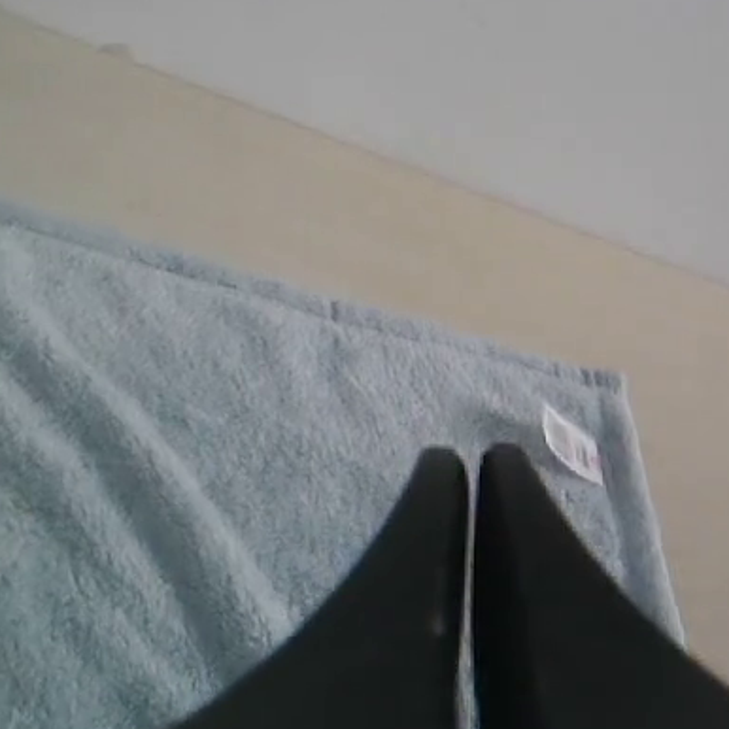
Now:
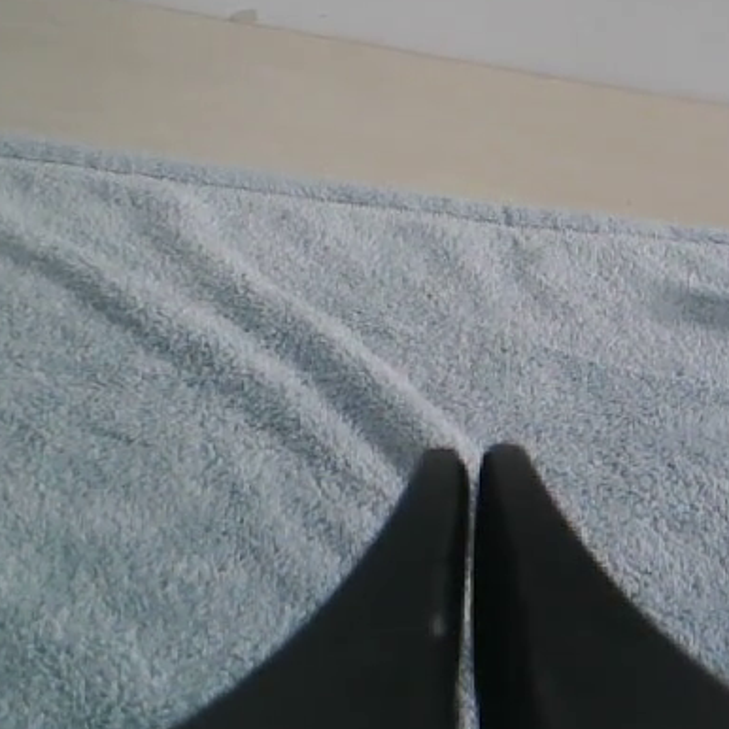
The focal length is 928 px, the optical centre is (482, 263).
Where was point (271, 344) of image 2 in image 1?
[59, 420]
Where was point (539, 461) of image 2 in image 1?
[306, 577]
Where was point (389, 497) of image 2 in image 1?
[146, 600]
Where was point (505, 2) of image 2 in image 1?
[374, 91]
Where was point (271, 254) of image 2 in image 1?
[82, 318]
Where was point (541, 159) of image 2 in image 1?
[379, 254]
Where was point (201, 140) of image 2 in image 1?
[35, 181]
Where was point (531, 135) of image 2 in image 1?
[376, 226]
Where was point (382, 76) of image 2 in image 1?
[241, 139]
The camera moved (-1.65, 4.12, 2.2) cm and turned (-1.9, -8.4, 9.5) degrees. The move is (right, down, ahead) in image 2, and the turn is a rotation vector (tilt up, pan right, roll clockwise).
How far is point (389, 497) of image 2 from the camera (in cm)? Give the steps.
Match in image 1: (146, 600)
Lens distortion: small
Without the rotation = (146, 600) rotated by (1.9, 8.4, -9.5) degrees = (349, 591)
Disparity in y = 591 - 497 = 94 px
Pixels from centre = 591 - 263 = 328 px
Depth = (focal length * move down - pixels from centre * move ahead) / disparity = (928 * 4.12 - 328 * 2.2) / 94 = (3823.36 - 721.6) / 94 = 3101.76 / 94 = 33.0 cm
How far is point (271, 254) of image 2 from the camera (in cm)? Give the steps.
Match in image 1: (82, 318)
Lens distortion: small
Without the rotation = (82, 318) rotated by (1.9, 8.4, -9.5) degrees = (246, 336)
Disparity in y = 336 - 254 = 82 px
Pixels from centre = 336 - 263 = 73 px
Depth = (focal length * move down - pixels from centre * move ahead) / disparity = (928 * 4.12 - 73 * 2.2) / 82 = (3823.36 - 160.6) / 82 = 3662.76 / 82 = 44.7 cm
